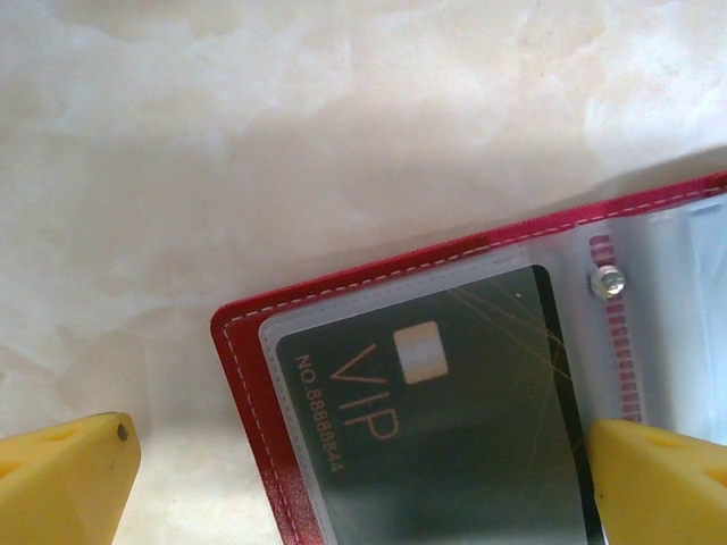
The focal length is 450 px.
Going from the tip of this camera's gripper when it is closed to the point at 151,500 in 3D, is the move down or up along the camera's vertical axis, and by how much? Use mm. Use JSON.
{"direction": "down", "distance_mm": 18}

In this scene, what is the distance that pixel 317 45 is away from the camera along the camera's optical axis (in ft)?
0.282

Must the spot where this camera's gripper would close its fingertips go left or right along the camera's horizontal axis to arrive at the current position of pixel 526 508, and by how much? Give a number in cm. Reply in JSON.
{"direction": "right", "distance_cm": 3.5}

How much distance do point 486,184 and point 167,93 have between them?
0.217 feet

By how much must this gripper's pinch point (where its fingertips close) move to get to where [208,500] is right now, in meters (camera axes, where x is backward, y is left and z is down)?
(-0.009, 0.035, 0.018)

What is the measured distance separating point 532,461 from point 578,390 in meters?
0.017

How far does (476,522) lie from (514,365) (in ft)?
0.114

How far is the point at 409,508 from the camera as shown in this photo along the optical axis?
9.2 centimetres

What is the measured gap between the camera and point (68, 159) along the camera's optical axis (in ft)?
0.296

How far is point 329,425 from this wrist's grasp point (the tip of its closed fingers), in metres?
0.009

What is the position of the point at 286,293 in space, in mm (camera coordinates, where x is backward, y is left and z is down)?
(-89, 14, 3)

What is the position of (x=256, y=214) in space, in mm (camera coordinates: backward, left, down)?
(-92, 20, -13)

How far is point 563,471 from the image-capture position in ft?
0.299

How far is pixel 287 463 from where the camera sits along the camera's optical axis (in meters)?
0.091

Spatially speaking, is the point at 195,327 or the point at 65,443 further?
the point at 195,327

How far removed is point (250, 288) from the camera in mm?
94

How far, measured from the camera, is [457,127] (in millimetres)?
88

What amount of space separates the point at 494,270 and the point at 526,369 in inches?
0.82

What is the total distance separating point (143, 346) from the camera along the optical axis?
0.097 m

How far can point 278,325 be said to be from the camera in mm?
87

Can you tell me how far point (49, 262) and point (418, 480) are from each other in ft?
0.295

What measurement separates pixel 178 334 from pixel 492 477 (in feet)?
0.237

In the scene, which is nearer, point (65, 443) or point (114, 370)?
point (65, 443)

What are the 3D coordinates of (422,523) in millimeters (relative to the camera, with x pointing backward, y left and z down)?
(-92, -14, 52)
